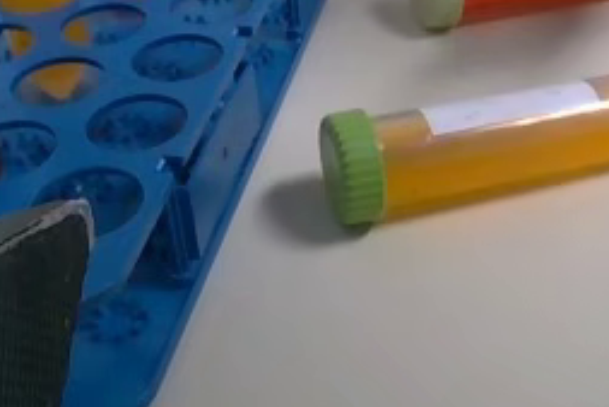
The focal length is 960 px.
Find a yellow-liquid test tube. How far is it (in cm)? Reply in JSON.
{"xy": [422, 160], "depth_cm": 27.4}
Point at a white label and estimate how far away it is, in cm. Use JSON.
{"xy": [574, 97], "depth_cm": 28.9}
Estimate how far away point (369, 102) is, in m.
0.34
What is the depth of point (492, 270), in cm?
27.1
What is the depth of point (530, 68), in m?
0.36
